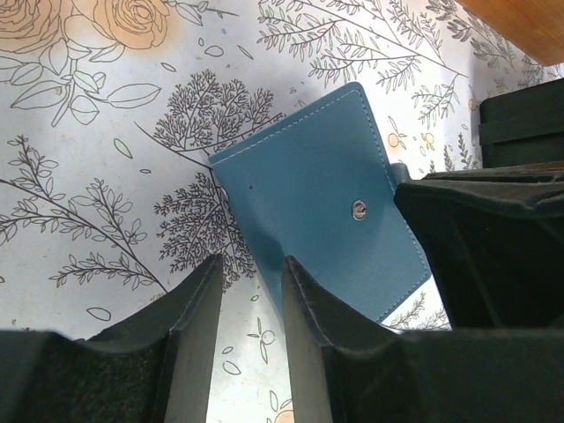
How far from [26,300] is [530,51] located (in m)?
0.371

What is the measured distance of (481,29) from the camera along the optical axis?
0.899 ft

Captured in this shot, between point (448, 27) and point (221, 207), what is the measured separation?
202 mm

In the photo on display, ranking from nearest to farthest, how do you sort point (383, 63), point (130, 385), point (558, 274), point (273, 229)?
point (130, 385) < point (558, 274) < point (273, 229) < point (383, 63)

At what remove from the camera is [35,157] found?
0.118m

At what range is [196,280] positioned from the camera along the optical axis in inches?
4.33

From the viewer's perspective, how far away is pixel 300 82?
0.594ft

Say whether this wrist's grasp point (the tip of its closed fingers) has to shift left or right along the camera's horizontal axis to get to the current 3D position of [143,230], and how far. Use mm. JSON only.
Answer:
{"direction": "left", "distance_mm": 40}

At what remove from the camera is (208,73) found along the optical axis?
0.154m

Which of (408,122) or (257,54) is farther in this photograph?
(408,122)

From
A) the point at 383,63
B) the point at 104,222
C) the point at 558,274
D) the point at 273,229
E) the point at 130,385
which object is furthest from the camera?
the point at 383,63

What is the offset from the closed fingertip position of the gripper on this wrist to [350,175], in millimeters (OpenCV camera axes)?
(41, -36, 18)

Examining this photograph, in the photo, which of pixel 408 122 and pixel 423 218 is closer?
pixel 423 218

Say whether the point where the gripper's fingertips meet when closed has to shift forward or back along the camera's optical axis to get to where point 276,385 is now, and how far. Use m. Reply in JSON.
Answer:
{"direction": "forward", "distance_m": 0.021}

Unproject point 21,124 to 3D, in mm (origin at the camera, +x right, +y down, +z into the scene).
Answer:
(-84, -28, 116)

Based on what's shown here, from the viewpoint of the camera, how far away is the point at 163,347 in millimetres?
61

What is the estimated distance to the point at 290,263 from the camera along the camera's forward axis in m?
0.131

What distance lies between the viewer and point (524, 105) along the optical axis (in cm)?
24.5

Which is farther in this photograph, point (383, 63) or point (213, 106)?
point (383, 63)

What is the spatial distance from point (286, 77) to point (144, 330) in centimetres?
13.7

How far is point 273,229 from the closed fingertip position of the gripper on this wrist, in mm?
16

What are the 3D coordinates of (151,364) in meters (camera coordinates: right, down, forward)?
(-0.017, 0.020, 0.048)

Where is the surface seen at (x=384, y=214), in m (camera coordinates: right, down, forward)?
(0.047, 0.001, 0.177)

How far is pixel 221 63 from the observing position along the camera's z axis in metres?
0.157

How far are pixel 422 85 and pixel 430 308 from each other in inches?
5.35
